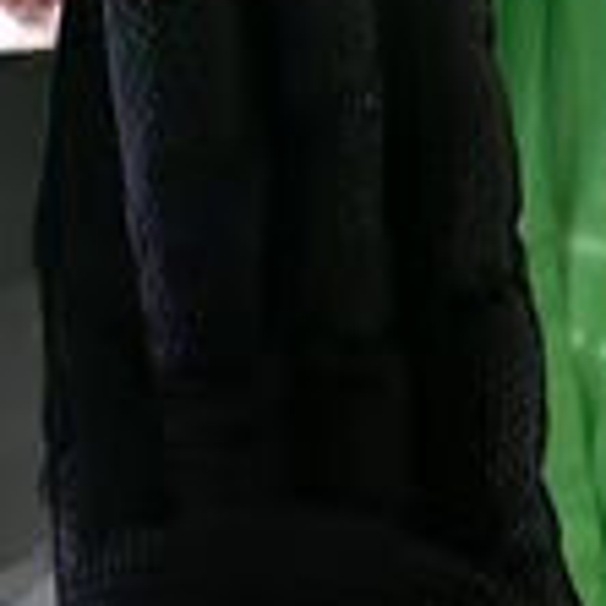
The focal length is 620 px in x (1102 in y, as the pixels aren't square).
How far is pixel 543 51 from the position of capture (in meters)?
1.367

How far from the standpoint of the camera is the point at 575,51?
133.5 centimetres

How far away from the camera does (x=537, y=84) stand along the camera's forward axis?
1.378 metres

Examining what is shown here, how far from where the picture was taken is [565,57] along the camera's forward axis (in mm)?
1347

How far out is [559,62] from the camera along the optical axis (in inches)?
53.24

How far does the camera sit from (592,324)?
4.504 ft

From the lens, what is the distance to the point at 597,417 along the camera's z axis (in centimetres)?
138.8
